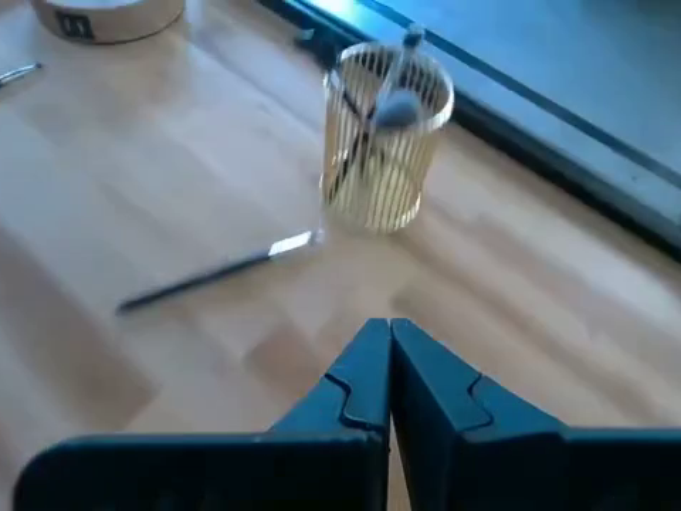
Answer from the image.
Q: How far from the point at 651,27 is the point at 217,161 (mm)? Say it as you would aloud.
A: Two thousand five hundred sixty-one millimetres
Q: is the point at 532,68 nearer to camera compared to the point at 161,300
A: No
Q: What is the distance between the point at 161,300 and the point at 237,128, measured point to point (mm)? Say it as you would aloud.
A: One hundred sixty-five millimetres
